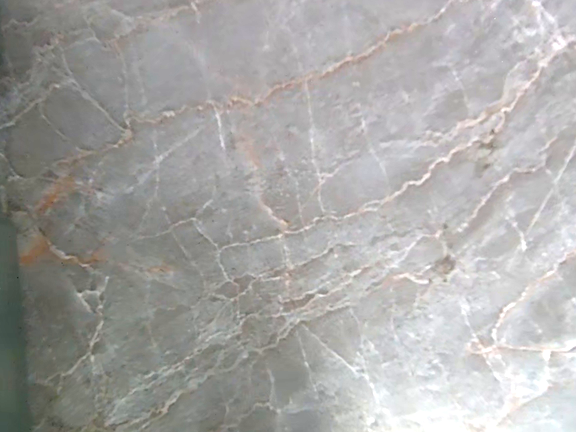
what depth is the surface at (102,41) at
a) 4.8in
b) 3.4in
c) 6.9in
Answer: a
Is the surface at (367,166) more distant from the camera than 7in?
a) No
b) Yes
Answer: a
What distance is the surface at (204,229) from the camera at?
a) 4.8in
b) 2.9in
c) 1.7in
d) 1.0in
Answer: a
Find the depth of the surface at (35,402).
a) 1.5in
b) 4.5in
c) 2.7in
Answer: b
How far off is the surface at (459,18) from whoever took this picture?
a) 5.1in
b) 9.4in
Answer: a
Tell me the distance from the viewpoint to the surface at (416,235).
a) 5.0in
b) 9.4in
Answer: a
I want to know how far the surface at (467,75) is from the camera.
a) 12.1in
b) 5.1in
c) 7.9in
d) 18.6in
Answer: b
